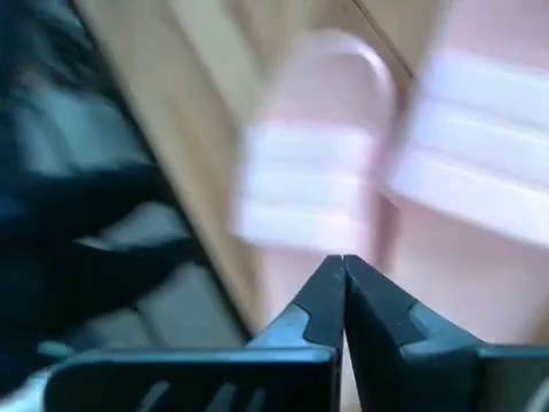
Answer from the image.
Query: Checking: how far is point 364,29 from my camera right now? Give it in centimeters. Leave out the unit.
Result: 22.7
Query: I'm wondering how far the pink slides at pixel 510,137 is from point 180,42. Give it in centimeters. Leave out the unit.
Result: 26.0
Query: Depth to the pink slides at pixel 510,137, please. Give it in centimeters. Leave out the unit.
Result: 16.4
